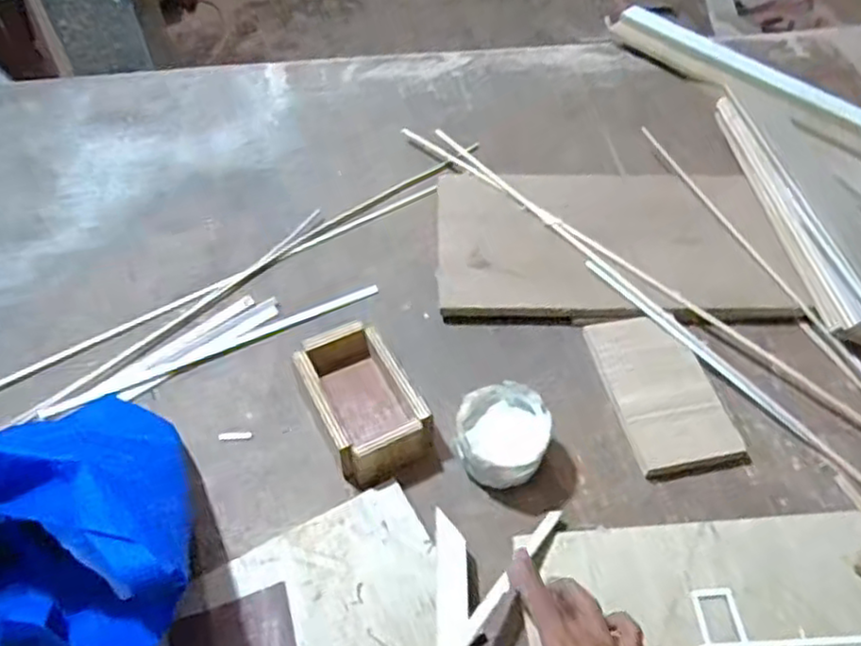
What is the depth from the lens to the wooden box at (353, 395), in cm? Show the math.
Opposite edges: (325, 332), (395, 476)
Real size across the view ≈ 16.1 cm
Size in pixels = √((395 − 325)² + (476 − 332)²) = 160 px
Focal length ≈ 700 px
Distance = focal length × real size ÷ size in pixels = 700 × 16.1 ÷ 160 = 70.4 cm
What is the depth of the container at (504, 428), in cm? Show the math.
Opposite edges: (503, 381), (503, 490)
Real size across the view ≈ 10.6 cm
Size in pixels = 490 − 381 = 109 px
Distance = focal length × real size ÷ size in pixels = 700 × 10.6 ÷ 109 = 68.1 cm
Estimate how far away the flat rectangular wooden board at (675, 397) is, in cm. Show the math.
Opposite edges: (631, 319), (698, 469)
Real size across the view ≈ 17.4 cm
Size in pixels = √((698 − 631)² + (469 − 319)²) = 164 px
Distance = focal length × real size ÷ size in pixels = 700 × 17.4 ÷ 164 = 74.3 cm
